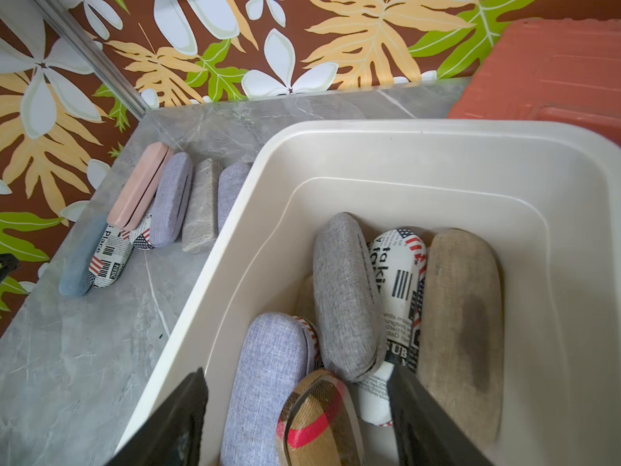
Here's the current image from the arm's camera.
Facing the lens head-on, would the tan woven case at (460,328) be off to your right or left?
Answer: left
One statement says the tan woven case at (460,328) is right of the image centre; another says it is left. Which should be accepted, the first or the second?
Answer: the first
